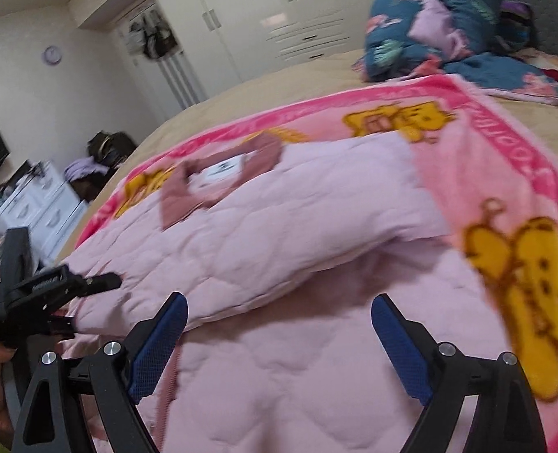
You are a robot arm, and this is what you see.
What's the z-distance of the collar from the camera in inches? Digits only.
17
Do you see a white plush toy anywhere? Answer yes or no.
No
